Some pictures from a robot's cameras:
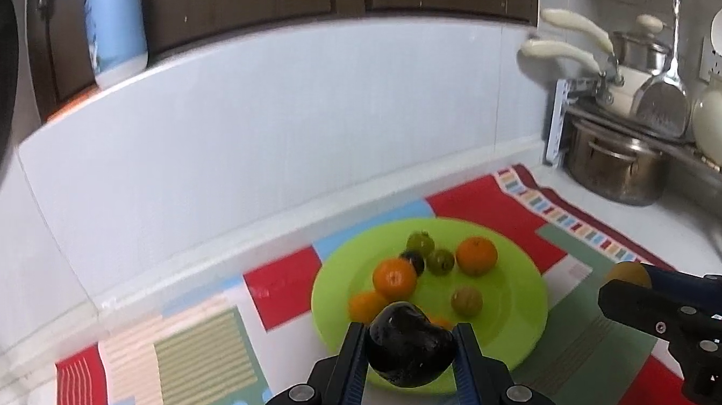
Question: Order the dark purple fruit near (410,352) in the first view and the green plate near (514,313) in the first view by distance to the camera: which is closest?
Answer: the dark purple fruit

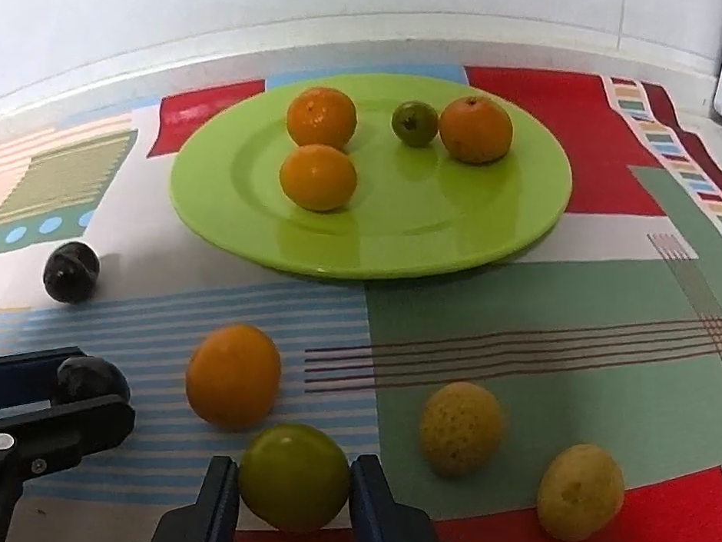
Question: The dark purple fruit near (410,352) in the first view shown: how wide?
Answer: about 2.9 cm

